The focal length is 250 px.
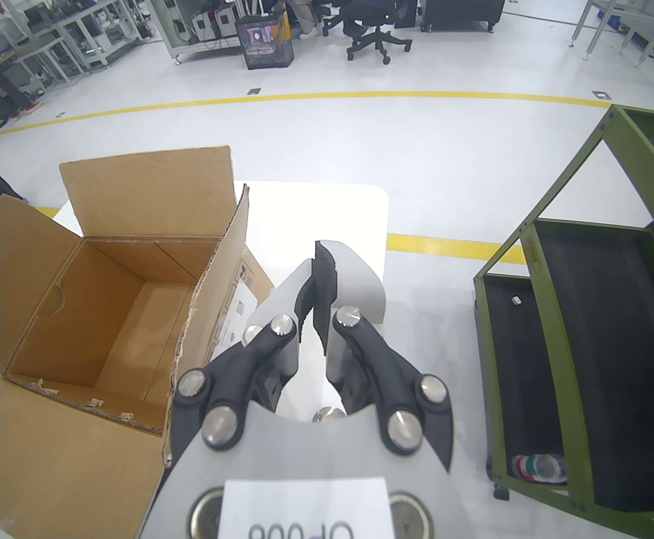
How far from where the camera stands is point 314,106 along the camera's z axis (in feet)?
6.41

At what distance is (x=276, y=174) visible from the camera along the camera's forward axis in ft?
5.19

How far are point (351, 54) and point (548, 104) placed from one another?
174.6 cm

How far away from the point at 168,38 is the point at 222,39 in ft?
2.21

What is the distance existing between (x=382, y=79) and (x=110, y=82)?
11.146ft

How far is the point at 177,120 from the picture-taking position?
2.12 metres

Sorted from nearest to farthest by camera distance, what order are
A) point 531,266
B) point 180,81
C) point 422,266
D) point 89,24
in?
point 531,266 → point 422,266 → point 180,81 → point 89,24

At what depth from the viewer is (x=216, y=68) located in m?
2.62

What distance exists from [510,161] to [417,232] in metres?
0.83

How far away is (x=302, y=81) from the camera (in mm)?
2206

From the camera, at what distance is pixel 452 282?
3.469ft

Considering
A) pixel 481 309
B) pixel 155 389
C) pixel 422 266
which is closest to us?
pixel 155 389

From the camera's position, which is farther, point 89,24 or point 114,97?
point 89,24

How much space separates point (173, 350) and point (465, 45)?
345.9 centimetres

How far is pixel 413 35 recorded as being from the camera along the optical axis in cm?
248.3

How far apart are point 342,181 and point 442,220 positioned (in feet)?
2.00

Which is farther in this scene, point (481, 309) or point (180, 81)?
point (180, 81)

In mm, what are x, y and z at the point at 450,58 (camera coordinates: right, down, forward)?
(1266, -1903, 2132)

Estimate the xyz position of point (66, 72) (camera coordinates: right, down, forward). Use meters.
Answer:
(-3.707, -2.832, 3.273)

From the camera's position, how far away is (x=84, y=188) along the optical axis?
0.38m

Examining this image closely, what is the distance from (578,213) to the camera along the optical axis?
1.14m

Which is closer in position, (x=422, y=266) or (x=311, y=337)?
(x=311, y=337)

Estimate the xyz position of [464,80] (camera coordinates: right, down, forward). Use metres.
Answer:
(1.247, -1.513, 1.911)
